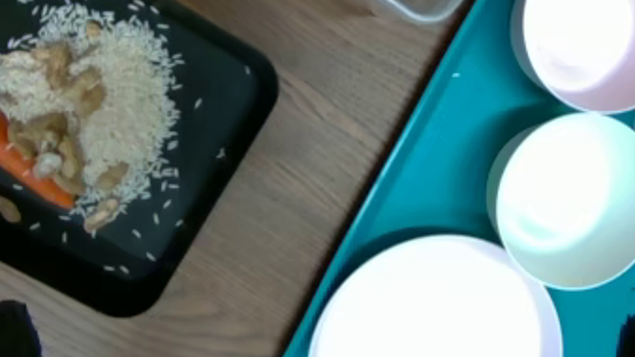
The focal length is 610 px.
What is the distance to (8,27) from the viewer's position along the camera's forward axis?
0.38 metres

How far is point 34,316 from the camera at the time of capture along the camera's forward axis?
0.42 meters

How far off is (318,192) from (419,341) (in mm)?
134

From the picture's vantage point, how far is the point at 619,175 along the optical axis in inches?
16.70

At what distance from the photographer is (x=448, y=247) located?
1.434ft

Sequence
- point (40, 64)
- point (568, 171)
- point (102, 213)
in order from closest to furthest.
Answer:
point (40, 64) < point (102, 213) < point (568, 171)

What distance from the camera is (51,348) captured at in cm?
42.2

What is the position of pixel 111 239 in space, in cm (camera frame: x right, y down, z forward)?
(-13.6, 4.0, 41.3)

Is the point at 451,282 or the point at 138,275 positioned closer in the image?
the point at 138,275

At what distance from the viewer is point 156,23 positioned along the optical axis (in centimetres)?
39.1

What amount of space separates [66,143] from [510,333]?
339mm

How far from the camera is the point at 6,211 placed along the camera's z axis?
1.304ft

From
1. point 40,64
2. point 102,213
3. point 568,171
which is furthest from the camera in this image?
point 568,171

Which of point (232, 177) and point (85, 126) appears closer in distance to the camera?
point (85, 126)

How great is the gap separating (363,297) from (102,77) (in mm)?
232

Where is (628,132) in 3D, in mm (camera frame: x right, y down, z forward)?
(208, -31, 401)

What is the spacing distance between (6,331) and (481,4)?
1.276 feet

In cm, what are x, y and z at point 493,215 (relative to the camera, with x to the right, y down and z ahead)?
(12.1, 2.5, 42.0)

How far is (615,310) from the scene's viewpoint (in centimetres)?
47.7

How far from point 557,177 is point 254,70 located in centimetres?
22.8

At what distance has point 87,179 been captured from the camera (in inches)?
15.52

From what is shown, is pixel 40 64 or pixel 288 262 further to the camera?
pixel 288 262
